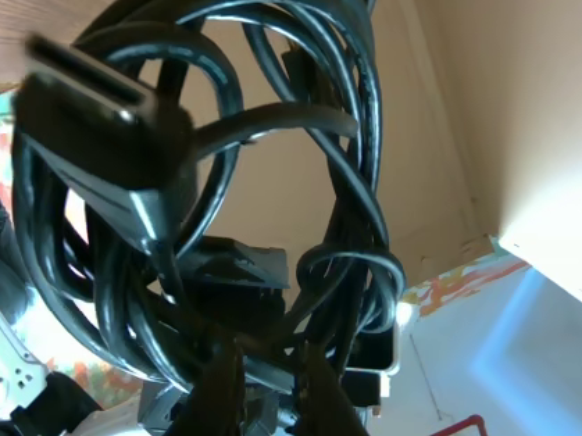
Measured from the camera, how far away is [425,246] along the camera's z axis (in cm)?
109.8

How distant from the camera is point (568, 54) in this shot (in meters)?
0.580

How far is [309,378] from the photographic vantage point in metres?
0.077

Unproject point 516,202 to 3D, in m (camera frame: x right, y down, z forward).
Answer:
(0.434, -0.032, 0.889)

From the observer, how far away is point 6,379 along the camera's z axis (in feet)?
1.450

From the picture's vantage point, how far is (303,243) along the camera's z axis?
103.8 cm

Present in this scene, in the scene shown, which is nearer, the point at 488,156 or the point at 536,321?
the point at 488,156

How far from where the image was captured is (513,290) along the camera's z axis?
2.904m

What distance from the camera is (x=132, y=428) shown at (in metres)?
0.403

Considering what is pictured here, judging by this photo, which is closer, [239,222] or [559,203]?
[559,203]

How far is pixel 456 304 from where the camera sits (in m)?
2.885

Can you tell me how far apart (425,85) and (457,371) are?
95.45 inches

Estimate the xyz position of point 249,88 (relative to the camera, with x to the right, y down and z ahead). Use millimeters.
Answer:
(-85, -263, 903)

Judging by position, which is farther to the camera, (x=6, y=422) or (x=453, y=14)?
(x=453, y=14)

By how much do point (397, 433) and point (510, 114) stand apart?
2662 mm

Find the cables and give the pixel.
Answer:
(284, 206)

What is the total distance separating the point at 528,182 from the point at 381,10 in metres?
0.440

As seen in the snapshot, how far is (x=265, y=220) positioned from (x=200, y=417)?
3.110 ft
